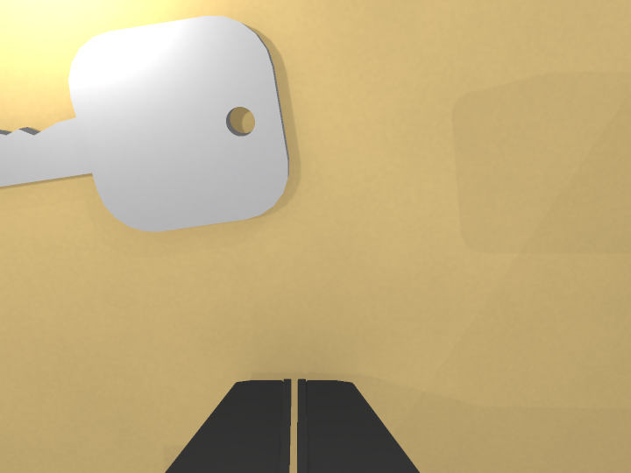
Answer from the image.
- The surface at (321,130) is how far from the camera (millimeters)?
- approximately 75 millimetres
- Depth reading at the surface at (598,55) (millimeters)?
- approximately 72 millimetres
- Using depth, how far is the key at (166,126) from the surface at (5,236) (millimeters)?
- approximately 33 millimetres
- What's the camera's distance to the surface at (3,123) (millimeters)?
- approximately 75 millimetres
